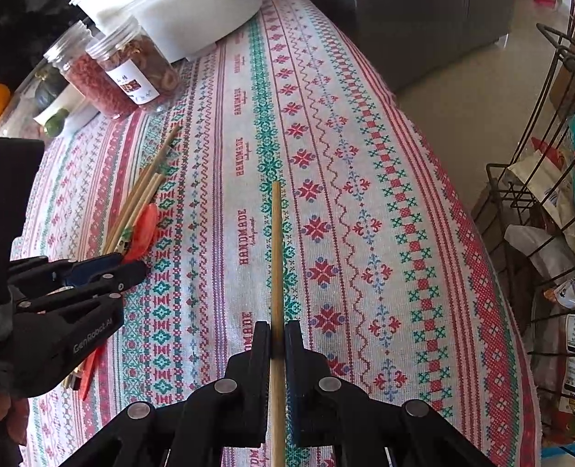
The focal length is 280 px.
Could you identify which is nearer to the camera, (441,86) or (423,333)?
(423,333)

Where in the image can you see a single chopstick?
(276, 247)

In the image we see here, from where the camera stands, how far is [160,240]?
206mm

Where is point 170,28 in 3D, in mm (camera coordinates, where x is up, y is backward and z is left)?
(243, -243, 131)

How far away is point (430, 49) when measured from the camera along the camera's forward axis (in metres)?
0.47

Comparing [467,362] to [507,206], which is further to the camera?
[507,206]

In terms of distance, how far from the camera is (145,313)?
18.5 cm

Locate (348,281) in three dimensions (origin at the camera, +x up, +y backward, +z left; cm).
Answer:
(-2.7, -15.8, -3.5)

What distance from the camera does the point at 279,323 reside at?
0.12 m

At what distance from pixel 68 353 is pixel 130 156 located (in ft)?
0.78

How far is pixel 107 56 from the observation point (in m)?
0.19

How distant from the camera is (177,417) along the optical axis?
0.06m

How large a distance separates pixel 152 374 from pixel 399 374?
0.530 feet

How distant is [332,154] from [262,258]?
8.9cm

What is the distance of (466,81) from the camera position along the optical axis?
55.4 cm

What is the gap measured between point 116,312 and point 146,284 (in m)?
0.08

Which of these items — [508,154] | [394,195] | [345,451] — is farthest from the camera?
[508,154]

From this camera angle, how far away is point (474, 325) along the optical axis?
0.12 m
